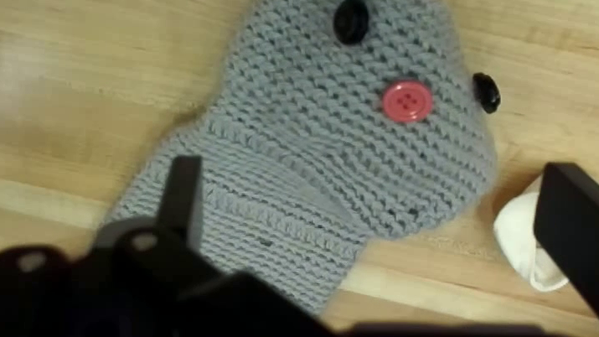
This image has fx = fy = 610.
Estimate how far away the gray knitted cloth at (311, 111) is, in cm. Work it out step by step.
Real span ≈ 12.8 cm
Opposite edges: (228, 54), (459, 212)
Span in the image = √((459 − 228)² + (212 − 54)²) = 280 px
Depth = focal length × real span ÷ span in the image = 610 × 12.8 ÷ 280 = 27.9 cm
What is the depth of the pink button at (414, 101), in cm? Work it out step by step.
Real span ≈ 1.9 cm
Opposite edges: (382, 101), (432, 101)
Span in the image = 432 − 382 = 50 px
Depth = focal length × real span ÷ span in the image = 610 × 1.9 ÷ 50 = 23.2 cm
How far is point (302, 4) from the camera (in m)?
0.251
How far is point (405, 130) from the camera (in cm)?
25.4
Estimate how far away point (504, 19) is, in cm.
27.2
